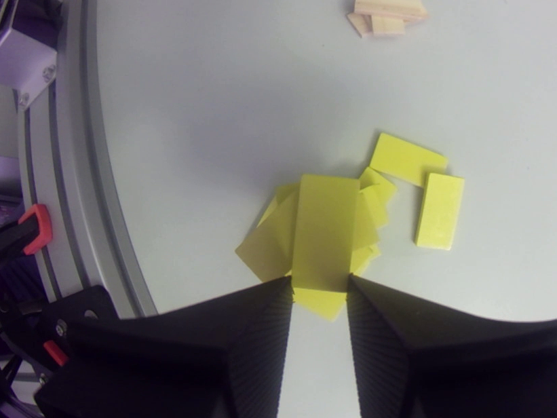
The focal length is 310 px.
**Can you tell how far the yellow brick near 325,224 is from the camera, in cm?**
roughly 12.4 cm

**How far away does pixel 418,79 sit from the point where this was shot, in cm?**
roughly 16.1 cm

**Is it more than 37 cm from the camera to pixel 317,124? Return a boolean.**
false

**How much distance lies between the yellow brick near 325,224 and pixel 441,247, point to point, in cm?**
roughly 7.9 cm

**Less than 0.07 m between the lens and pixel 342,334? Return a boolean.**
false

